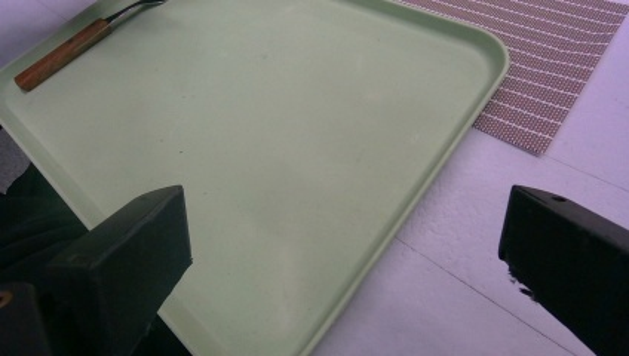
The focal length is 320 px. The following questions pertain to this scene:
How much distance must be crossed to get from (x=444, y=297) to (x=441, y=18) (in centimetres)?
19.6

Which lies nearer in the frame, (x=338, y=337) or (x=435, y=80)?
(x=338, y=337)

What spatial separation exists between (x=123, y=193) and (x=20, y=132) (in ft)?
0.435

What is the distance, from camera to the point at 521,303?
6.09 inches

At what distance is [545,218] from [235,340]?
0.488ft

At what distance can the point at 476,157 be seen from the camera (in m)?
0.195

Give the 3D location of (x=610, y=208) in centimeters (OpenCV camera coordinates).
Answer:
(15.7, 1.6, 16.9)

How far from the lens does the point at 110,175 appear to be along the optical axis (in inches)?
9.14

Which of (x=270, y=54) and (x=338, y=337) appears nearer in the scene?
(x=338, y=337)

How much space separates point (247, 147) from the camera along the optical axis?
0.224 m

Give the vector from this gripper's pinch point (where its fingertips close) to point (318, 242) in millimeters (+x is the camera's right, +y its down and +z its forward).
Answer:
(-6, 30, 70)

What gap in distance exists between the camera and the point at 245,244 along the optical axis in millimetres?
190

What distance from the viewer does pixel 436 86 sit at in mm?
220

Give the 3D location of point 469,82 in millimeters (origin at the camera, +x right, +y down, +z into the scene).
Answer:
(105, -65, 217)

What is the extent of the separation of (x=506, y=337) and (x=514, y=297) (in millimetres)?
19

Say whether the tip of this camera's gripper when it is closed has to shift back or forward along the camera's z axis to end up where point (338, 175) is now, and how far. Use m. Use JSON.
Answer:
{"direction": "forward", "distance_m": 0.088}

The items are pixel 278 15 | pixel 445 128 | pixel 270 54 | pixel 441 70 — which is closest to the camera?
pixel 445 128

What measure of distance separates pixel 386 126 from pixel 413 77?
0.046m

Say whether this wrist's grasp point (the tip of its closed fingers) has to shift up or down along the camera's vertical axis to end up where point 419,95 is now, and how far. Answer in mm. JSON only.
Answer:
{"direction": "up", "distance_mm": 62}

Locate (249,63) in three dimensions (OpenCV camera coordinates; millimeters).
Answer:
(-53, -94, 265)

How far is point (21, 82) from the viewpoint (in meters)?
0.293

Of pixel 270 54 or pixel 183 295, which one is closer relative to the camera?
pixel 183 295

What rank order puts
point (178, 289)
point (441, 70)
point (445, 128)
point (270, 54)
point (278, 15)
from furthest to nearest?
point (278, 15)
point (270, 54)
point (441, 70)
point (445, 128)
point (178, 289)

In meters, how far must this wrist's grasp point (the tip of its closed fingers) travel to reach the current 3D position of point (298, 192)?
0.090

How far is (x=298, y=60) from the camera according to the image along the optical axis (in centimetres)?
25.7

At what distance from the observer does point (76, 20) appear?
32.9 centimetres

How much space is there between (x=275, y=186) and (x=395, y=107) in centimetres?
9.7
